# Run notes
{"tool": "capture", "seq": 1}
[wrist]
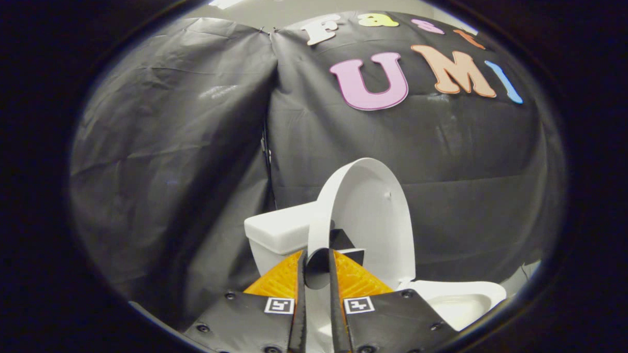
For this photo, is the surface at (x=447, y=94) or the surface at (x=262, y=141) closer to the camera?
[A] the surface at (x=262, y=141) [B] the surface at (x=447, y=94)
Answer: [B]
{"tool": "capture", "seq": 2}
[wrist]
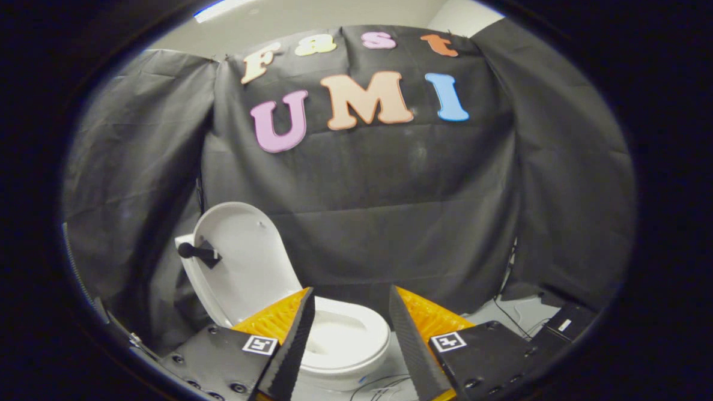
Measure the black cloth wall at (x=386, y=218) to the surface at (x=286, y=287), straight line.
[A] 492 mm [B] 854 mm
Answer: [A]
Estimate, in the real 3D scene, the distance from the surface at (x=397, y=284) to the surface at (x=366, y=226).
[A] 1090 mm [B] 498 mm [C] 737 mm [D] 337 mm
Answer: [D]
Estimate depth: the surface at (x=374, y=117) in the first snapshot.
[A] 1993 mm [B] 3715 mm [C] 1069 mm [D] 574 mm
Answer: [D]
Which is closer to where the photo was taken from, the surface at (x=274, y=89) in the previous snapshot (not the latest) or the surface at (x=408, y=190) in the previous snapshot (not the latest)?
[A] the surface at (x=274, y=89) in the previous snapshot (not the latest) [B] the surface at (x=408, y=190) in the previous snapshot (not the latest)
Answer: [B]
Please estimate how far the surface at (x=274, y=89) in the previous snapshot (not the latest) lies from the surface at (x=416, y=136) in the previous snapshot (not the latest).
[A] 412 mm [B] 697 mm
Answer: [B]
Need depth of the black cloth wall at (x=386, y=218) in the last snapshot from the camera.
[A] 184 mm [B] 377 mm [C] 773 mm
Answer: [C]
